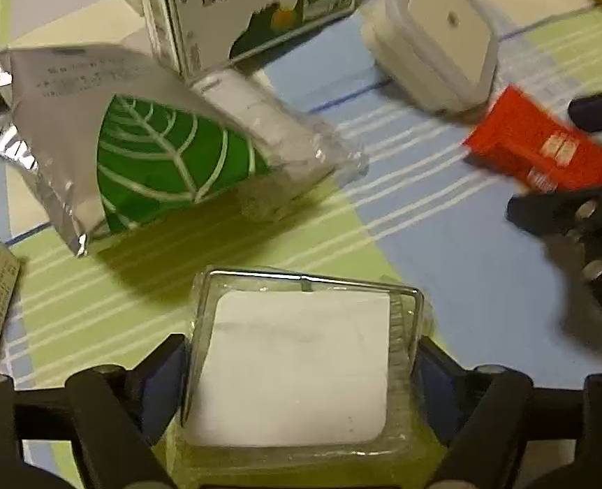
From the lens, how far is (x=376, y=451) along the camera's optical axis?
0.407 feet

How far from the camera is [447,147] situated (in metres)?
0.222

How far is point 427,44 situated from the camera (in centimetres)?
19.9

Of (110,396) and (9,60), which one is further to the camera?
(9,60)

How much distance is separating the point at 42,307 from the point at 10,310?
17mm

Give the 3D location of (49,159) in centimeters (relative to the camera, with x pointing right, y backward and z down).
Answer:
(-8.4, -15.8, -2.8)

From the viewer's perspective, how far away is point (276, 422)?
0.128m

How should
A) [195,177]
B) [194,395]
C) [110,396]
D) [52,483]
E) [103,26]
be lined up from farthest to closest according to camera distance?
[103,26] > [195,177] > [194,395] > [110,396] > [52,483]

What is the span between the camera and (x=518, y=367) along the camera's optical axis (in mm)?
168

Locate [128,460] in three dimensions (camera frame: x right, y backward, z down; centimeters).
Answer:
(-2.5, -6.9, 3.2)

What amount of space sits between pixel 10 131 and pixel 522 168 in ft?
0.769

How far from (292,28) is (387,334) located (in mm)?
178

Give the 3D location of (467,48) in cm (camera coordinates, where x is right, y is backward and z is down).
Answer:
(7.5, -21.3, -8.7)

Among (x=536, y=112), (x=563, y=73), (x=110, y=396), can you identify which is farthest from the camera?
(x=563, y=73)

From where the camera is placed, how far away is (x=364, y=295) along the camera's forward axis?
0.148 m

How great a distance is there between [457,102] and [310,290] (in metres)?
0.124

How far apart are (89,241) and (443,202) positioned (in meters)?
0.138

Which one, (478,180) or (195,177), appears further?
(478,180)

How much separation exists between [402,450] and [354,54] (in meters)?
0.201

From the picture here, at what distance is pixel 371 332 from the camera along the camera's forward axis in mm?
142

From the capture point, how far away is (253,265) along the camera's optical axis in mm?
202

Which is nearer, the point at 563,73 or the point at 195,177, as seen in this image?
the point at 195,177

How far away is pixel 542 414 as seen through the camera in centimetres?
8.6
